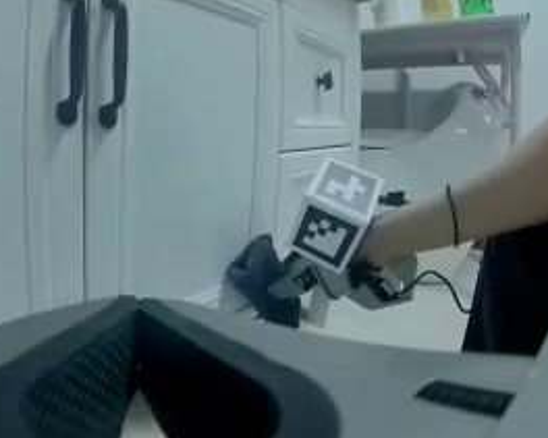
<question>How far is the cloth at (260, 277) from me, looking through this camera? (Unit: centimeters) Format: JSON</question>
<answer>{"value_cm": 43.7}</answer>
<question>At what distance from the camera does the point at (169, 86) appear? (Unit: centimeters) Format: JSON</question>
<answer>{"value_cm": 27.9}</answer>
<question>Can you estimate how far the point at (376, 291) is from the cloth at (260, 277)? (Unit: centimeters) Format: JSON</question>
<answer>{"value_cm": 14.7}</answer>
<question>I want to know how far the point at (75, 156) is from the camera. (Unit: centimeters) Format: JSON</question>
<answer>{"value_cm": 21.5}</answer>
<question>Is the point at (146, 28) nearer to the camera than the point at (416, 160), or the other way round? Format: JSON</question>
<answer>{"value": "point at (146, 28)"}</answer>
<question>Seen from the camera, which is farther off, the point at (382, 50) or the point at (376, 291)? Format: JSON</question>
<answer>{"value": "point at (382, 50)"}</answer>
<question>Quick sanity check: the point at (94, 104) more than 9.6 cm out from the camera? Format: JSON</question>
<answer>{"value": true}</answer>
